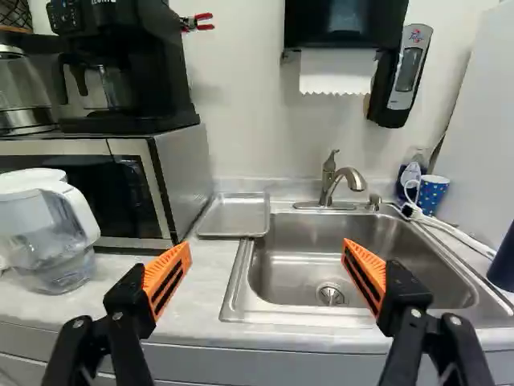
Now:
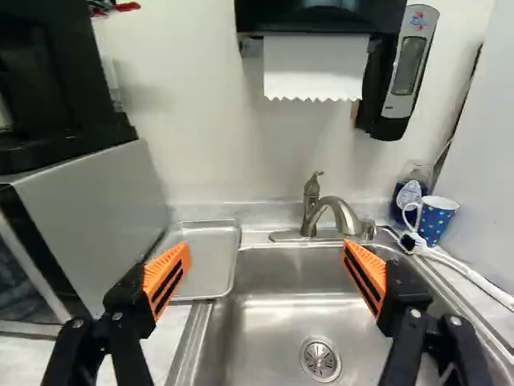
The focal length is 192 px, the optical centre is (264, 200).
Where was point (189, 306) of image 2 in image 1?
[238, 242]
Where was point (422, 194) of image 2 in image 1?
[422, 173]
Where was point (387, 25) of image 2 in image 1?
[388, 42]
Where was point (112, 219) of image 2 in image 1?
[188, 176]
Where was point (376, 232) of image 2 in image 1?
[382, 205]
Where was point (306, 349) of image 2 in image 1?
[321, 290]
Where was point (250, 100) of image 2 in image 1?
[283, 95]
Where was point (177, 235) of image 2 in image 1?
[219, 203]
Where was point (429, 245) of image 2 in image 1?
[424, 213]
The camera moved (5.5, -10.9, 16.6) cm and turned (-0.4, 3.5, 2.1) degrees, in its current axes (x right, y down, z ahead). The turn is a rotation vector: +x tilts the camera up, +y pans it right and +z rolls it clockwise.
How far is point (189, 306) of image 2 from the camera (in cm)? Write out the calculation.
Same point in image 1: (238, 242)
Lens distortion: small
Without the rotation = (238, 242) rotated by (0.4, -3.5, -2.1) degrees = (228, 242)
Parallax in y = 242 − 306 = -64 px
Pixels from centre = 242 − 200 = 42 px
Depth = (focal length × move down − pixels from centre × move ahead) / parallax = (192 × (-10.9) − 42 × 16.6) / (-64) = (-2092.8 − 697.2) / (-64) = -2790 / (-64) = 43.6 cm
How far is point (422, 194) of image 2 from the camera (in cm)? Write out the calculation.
Same point in image 1: (422, 173)
Lens distortion: small
Without the rotation = (422, 173) rotated by (0.4, -3.5, -2.1) degrees = (402, 168)
Parallax in y = 168 − 194 = -26 px
Pixels from centre = 168 − 200 = -32 px
Depth = (focal length × move down − pixels from centre × move ahead) / parallax = (192 × (-10.9) − (-32) × 16.6) / (-26) = (-2092.8 − (-531.2)) / (-26) = -1561.6 / (-26) = 60.1 cm
